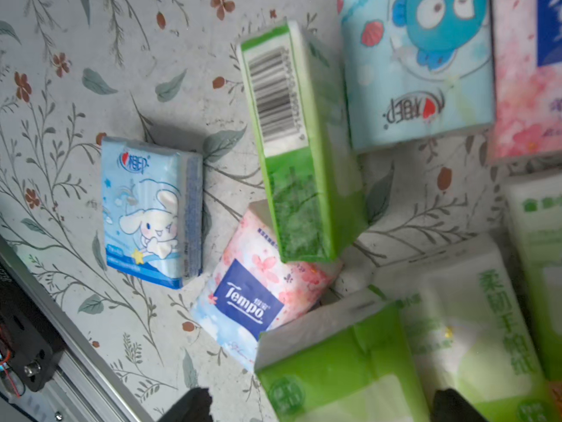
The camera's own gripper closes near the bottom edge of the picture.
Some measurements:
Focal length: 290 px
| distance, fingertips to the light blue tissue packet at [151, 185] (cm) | 13 |
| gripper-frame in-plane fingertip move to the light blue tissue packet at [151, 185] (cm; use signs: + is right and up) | -9, 4 |
